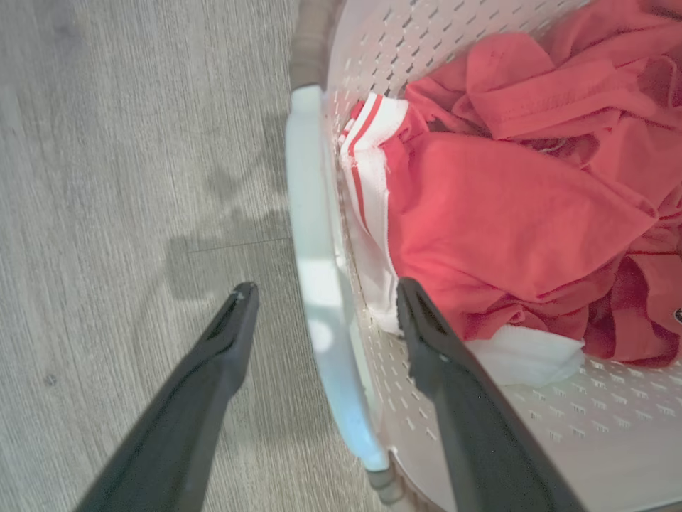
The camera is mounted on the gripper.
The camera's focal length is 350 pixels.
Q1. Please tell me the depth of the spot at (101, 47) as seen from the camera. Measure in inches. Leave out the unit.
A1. 9

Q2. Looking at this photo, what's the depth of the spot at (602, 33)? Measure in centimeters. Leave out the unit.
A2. 18

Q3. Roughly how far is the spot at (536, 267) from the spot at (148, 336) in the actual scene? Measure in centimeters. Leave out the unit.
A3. 28

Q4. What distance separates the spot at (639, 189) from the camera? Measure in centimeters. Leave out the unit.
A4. 20

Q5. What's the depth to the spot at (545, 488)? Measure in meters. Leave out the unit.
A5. 0.05

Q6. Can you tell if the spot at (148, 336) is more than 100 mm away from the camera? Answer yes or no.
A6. yes

